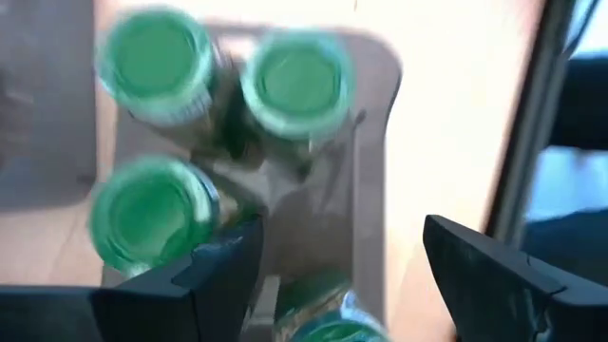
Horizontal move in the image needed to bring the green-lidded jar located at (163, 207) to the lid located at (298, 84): right.
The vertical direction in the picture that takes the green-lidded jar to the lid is up.
